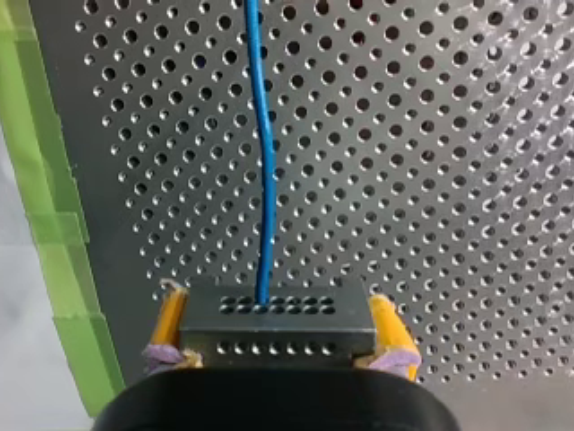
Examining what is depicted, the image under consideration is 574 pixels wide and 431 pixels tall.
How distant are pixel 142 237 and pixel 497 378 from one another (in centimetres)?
30.4

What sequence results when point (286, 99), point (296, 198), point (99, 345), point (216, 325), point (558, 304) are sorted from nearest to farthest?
point (216, 325), point (286, 99), point (296, 198), point (558, 304), point (99, 345)

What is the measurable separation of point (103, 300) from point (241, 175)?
0.16 meters

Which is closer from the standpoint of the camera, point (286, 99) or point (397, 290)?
point (286, 99)

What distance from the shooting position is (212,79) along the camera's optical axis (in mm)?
350

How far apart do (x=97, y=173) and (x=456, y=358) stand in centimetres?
30.9

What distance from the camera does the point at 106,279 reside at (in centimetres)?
41.7

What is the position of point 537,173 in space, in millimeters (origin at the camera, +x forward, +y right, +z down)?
(366, 166, -28)

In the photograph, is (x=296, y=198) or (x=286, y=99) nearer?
(x=286, y=99)

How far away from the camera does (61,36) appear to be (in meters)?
0.34

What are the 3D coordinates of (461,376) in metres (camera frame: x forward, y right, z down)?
(0.439, 0.141, 0.130)

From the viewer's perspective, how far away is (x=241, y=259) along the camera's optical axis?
1.328ft

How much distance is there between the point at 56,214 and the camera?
15.60 inches

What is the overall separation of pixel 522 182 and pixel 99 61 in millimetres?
290

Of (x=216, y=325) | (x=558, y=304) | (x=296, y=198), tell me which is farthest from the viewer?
(x=558, y=304)

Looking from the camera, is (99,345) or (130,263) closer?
(130,263)

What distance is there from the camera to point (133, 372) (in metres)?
0.46

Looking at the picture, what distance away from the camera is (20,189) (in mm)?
389

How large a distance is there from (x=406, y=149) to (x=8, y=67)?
26.7 cm

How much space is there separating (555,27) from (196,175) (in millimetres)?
242

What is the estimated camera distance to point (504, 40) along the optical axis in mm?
333

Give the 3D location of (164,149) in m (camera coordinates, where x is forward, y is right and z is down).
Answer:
(0.371, -0.085, -0.045)

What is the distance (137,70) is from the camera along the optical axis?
0.35 m
